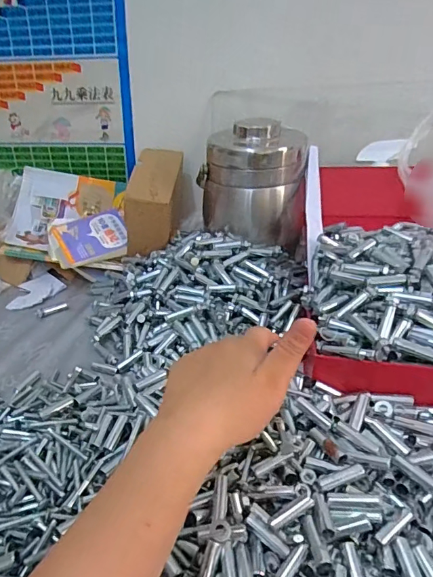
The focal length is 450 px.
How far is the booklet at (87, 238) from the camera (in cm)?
77.5
